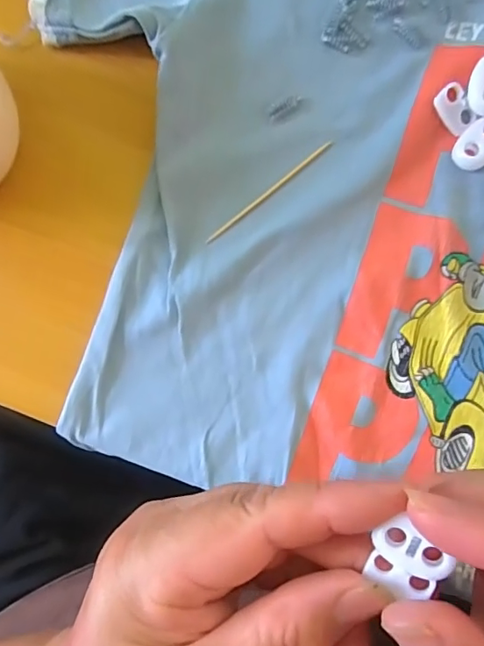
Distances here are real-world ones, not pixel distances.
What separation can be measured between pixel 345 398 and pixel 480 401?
0.06m

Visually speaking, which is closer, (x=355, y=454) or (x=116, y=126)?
(x=355, y=454)

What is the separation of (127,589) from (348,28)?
216 mm

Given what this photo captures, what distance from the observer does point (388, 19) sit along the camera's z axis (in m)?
0.21

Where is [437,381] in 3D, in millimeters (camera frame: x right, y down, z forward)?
(80, 25, 202)

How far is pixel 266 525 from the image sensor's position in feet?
0.41

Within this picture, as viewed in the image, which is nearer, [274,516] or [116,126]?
[274,516]

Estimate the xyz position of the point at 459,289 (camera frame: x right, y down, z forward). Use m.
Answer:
(0.087, -0.012, 0.201)

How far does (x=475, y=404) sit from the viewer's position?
0.20 meters

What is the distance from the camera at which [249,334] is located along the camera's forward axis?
20.9 centimetres

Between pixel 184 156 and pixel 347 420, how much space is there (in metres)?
0.12

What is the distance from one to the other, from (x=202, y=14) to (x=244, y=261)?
0.09m

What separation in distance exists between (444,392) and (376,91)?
4.84 inches

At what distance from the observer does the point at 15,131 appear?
0.21m

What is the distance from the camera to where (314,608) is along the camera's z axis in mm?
125

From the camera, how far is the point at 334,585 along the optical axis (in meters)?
0.13

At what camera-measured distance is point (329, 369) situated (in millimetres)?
205

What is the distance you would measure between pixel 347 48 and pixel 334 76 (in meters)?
0.01

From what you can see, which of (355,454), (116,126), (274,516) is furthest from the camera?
(116,126)

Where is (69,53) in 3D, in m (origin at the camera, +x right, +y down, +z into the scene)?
(-0.070, -0.109, 0.229)

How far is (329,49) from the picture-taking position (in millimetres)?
214

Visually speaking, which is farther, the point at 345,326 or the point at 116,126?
the point at 116,126

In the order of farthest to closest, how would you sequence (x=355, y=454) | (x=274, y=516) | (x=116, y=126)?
(x=116, y=126) > (x=355, y=454) > (x=274, y=516)
